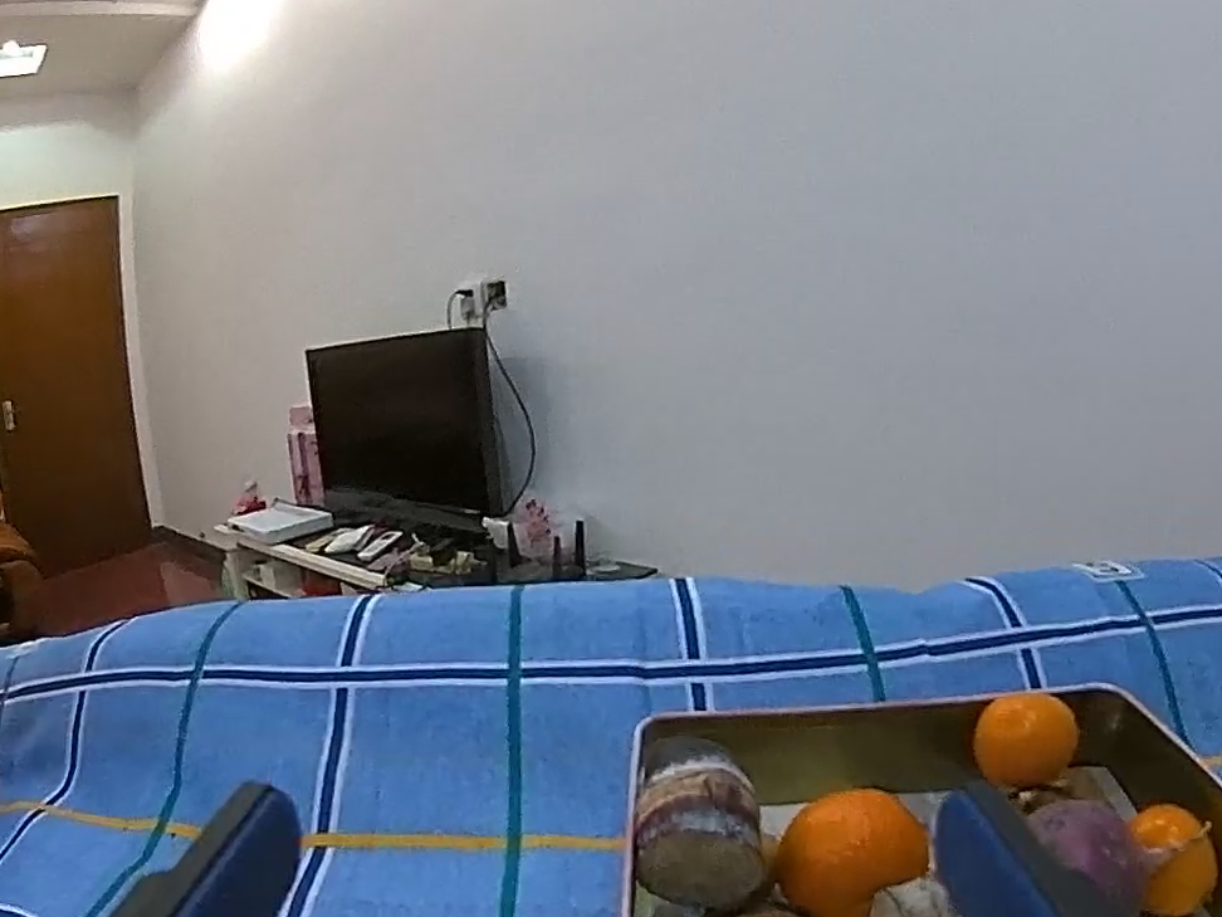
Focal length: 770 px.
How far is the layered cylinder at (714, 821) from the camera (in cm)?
21.9
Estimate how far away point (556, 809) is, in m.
0.296
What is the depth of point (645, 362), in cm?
158.7
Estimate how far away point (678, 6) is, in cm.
128.0
